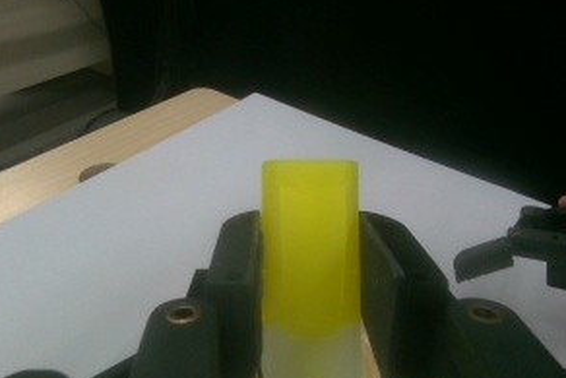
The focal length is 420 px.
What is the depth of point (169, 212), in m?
0.391
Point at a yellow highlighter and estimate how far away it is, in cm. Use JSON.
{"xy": [311, 309], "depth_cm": 8.4}
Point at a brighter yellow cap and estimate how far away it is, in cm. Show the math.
Pixel: (311, 187)
Edge pixels: (311, 161), (311, 336)
Span in pixels = 336 - 161 = 175 px
Actual span ≈ 3.5 cm
Distance from the camera = focal length · actual span / span in pixels = 420 · 3.5 / 175 = 8.4 cm
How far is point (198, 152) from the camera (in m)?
0.470
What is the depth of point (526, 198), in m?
0.453
